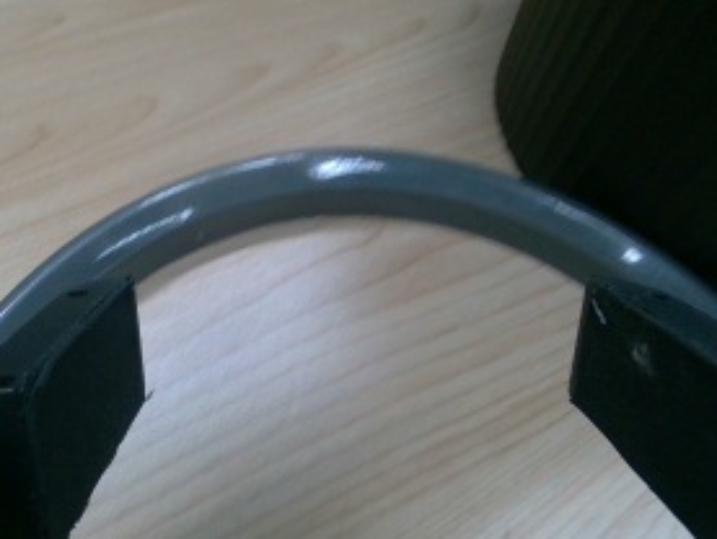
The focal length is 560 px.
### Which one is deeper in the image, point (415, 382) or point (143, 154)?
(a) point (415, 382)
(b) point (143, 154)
(b)

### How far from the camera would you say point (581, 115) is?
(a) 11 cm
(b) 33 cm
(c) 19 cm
(c)

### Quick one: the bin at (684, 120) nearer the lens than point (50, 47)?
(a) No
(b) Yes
(b)

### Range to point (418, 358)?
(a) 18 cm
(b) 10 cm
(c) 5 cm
(a)

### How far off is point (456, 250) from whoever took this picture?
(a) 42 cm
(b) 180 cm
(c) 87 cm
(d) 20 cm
(d)

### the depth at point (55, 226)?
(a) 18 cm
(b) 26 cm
(a)

